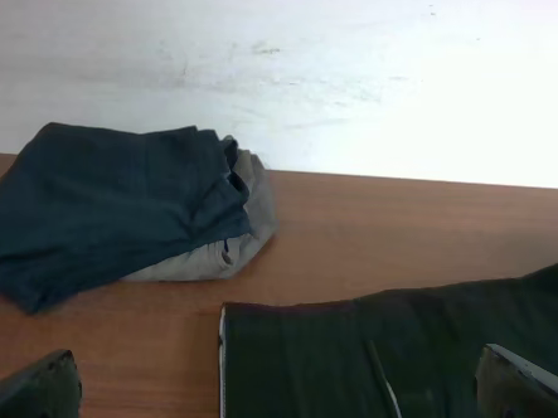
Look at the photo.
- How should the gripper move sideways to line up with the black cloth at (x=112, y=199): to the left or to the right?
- Left.
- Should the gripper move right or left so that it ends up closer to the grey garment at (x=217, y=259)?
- Left.
